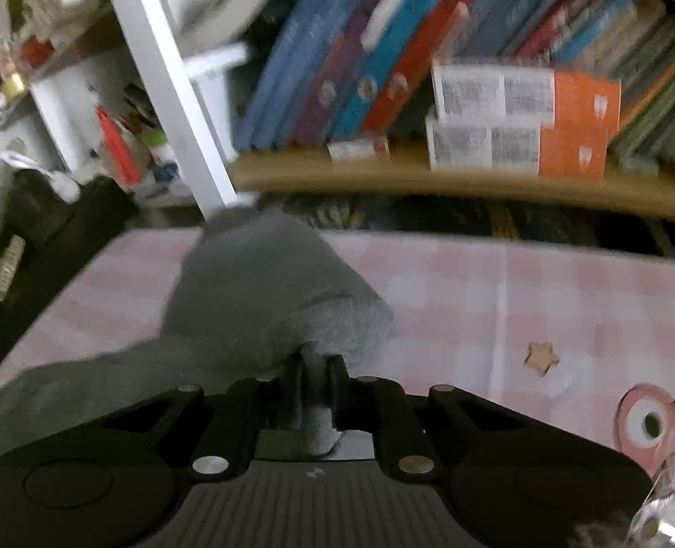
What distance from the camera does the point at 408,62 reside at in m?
0.26

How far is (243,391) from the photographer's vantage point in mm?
87

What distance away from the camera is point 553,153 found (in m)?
0.21

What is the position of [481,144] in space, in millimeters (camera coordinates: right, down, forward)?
(107, -95, 230)

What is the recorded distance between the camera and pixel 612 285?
183 mm

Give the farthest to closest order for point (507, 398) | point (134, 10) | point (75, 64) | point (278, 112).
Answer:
point (75, 64) → point (278, 112) → point (134, 10) → point (507, 398)

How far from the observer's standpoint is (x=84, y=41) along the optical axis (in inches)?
14.01

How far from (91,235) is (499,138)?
19.27 inches

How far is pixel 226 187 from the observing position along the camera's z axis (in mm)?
327

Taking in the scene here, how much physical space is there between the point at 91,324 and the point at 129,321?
0.06m

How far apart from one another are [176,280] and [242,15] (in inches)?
9.49

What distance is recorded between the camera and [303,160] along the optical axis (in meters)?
0.33

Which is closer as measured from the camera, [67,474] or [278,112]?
[67,474]

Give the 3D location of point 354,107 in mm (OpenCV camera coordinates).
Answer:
(18, -155, 301)

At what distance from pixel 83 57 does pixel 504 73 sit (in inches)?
28.40

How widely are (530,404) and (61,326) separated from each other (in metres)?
0.40

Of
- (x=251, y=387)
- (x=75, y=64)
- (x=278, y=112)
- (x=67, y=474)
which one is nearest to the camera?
(x=67, y=474)

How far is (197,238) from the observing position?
0.34m

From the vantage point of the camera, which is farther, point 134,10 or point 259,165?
point 259,165

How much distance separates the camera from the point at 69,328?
270 millimetres

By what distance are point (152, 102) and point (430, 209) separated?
27.9 cm

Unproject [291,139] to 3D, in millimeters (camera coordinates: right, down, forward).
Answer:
(-47, -142, 349)

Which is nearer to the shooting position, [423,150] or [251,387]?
[251,387]
